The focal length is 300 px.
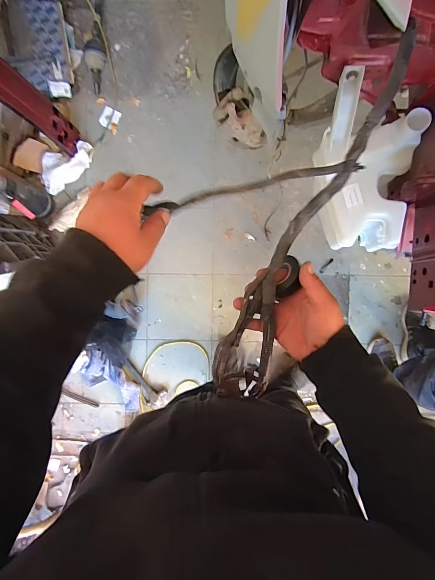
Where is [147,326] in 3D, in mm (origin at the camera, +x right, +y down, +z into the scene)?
(-320, 167, 1387)

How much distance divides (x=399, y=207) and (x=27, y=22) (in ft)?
5.778

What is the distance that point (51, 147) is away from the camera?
1.459 m

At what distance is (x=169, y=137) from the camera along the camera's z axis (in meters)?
1.434

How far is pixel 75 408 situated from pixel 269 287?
131.4 centimetres

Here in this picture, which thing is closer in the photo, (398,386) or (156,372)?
(398,386)

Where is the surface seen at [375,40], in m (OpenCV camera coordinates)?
(0.217, -0.342, 0.430)

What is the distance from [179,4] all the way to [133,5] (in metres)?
0.214

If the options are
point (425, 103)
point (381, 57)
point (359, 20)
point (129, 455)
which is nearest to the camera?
point (129, 455)

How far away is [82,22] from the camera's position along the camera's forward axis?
1.491 m

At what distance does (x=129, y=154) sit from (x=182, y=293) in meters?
0.687

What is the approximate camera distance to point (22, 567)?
184 millimetres

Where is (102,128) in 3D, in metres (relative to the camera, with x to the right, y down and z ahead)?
(-0.533, -0.741, 1.434)

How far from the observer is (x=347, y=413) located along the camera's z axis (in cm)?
38.5

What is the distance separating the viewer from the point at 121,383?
4.433ft

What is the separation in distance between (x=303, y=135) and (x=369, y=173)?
568 mm

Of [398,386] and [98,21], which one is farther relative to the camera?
[98,21]

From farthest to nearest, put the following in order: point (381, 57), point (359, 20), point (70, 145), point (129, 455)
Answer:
point (70, 145) → point (381, 57) → point (359, 20) → point (129, 455)

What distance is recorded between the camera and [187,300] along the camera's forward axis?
1.416 meters

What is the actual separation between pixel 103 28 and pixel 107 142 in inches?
20.02

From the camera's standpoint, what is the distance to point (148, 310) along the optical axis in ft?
4.561

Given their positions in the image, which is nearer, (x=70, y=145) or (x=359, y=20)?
(x=359, y=20)

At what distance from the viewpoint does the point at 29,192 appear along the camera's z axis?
1.284m
